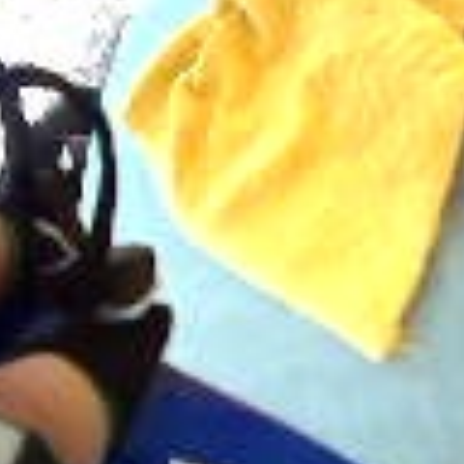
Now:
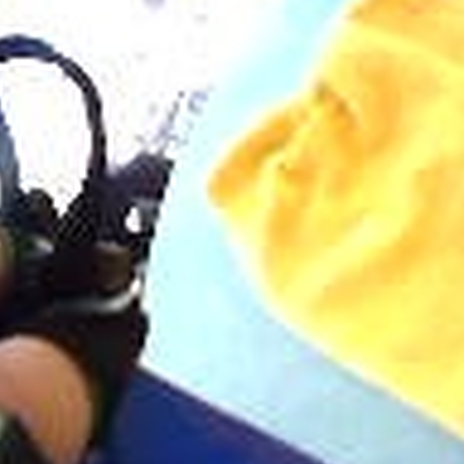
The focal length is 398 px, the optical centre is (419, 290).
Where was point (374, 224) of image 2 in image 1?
[268, 132]
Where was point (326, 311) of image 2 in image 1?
[229, 227]
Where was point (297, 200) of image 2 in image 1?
[201, 116]
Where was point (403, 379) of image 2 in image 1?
[296, 285]
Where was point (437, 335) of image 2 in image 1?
[325, 239]
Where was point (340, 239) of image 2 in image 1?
[240, 150]
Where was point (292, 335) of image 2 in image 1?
[203, 250]
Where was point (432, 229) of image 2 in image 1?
[320, 133]
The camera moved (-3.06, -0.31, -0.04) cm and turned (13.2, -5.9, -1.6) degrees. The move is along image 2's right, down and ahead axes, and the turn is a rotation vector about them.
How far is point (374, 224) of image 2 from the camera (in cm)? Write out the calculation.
Match in image 1: (268, 132)
Lens distortion: too large to triangulate
Depth by eye ≈ 19.6 cm
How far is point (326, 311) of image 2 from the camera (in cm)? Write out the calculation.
Match in image 1: (229, 227)
Lens distortion: too large to triangulate
Depth by eye ≈ 20.4 cm
